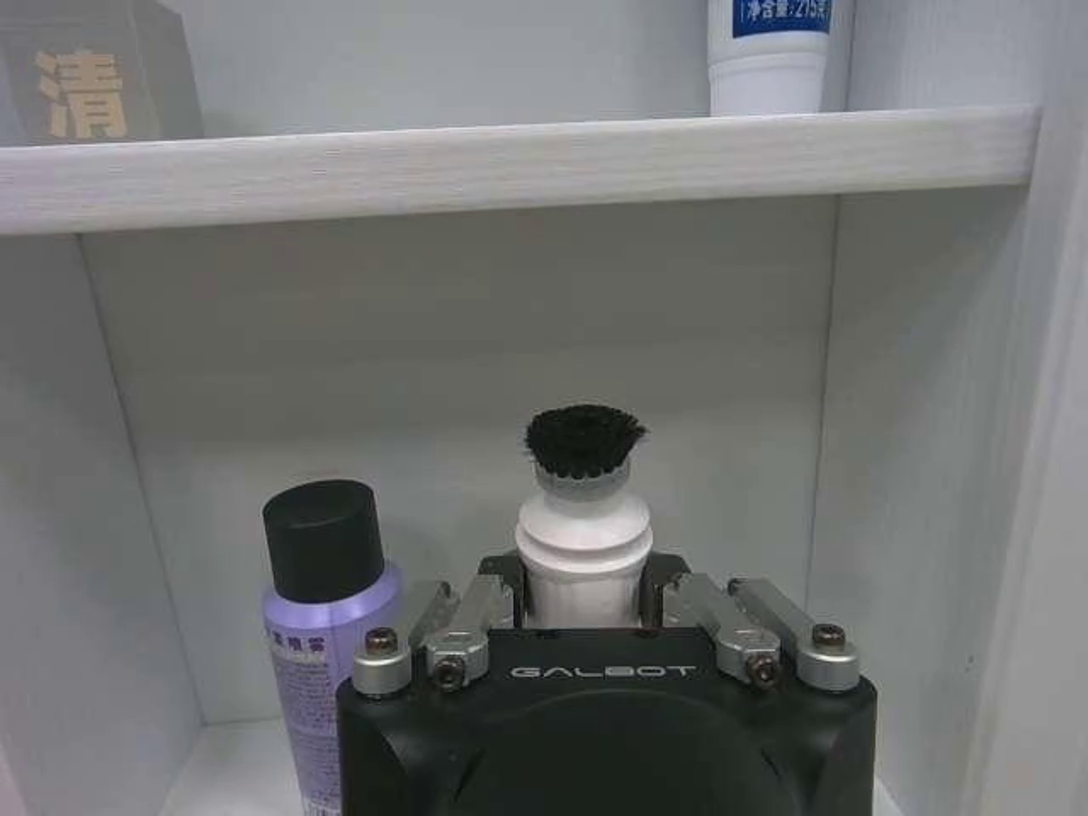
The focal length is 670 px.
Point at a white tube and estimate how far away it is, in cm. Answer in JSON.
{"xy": [774, 51], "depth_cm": 18.6}
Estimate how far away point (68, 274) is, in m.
0.21
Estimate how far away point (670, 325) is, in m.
0.26
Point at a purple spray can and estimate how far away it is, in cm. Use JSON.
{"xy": [327, 638], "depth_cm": 20.0}
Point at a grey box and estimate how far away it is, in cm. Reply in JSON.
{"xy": [94, 73], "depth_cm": 16.3}
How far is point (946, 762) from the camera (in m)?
0.20
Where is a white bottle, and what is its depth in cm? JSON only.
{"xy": [585, 534], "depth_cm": 19.2}
